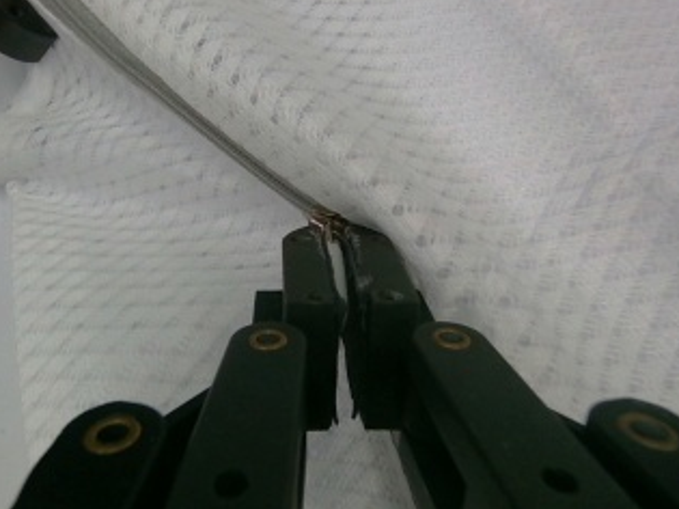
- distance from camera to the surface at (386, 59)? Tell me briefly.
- Estimated at 13.8 centimeters.
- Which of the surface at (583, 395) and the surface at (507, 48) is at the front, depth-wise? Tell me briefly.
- The surface at (583, 395), it seems.
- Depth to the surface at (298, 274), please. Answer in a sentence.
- I'd say 8.3 centimeters.
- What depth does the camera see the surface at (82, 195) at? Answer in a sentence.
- I'd say 15.0 centimeters.
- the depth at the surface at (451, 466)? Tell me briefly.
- Somewhere near 6.5 centimeters.
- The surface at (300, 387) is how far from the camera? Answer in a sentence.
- The depth is 6.1 centimeters.
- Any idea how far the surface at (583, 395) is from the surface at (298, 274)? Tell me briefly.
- About 6.4 centimeters, straight-line.
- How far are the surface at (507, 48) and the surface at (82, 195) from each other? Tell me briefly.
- approx 13.9 centimeters
